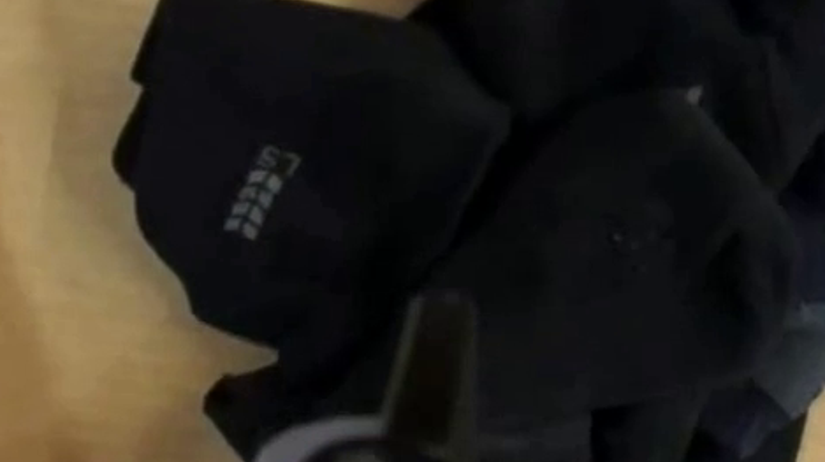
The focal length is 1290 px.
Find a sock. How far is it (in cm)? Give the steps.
Pixel: (315, 130)
Edge pixels: (265, 343), (340, 9)
Size in the image = sqrt((340 - 265)**2 + (343 - 9)**2) = 342 px
True size ~ 8.8 cm
Distance = focal length * true size / size in the image = 1290 * 8.8 / 342 = 33.2 cm
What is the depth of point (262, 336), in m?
0.332
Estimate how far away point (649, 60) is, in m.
0.306
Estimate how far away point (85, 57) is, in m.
0.336
